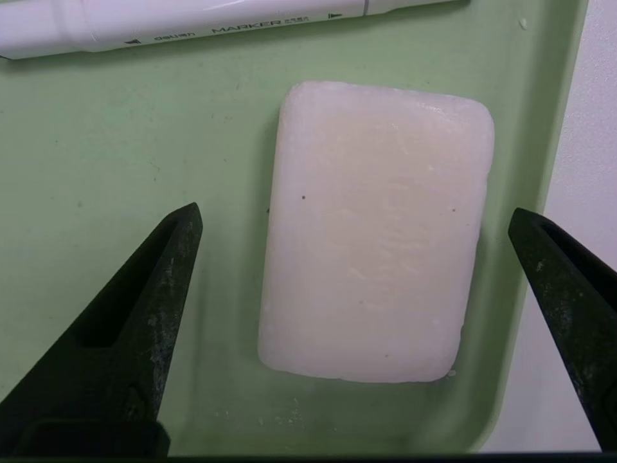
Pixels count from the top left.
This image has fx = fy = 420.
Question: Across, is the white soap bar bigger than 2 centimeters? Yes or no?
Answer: yes

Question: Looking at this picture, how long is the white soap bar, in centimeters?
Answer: 8.4 centimeters

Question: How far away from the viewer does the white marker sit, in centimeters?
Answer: 12.0 centimeters

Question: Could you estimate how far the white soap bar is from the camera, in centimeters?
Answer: 11.5 centimeters

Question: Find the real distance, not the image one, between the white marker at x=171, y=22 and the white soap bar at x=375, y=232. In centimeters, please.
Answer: 8.5 centimeters

